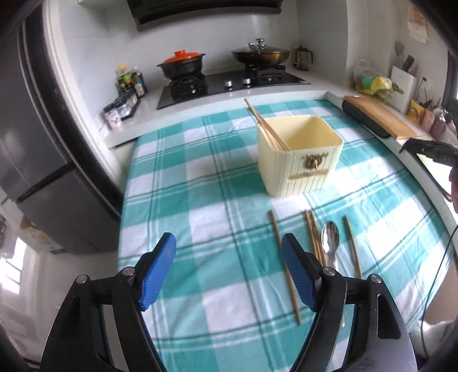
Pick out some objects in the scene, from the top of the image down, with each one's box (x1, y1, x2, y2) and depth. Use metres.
1. glass kettle: [294, 45, 313, 71], 0.897 m
2. black pot: [158, 54, 205, 80], 0.677 m
3. black gas stove: [157, 65, 310, 109], 0.747 m
4. seasoning jar: [126, 91, 138, 108], 0.744 m
5. wooden chopstick: [244, 98, 291, 151], 0.353 m
6. seasoning jar: [103, 102, 122, 130], 0.573 m
7. cream utensil holder: [258, 115, 343, 197], 0.379 m
8. wooden chopstick: [269, 210, 301, 325], 0.258 m
9. wooden chopstick: [309, 210, 327, 267], 0.302 m
10. wooden chopstick: [303, 211, 324, 266], 0.321 m
11. metal spoon: [321, 221, 339, 270], 0.284 m

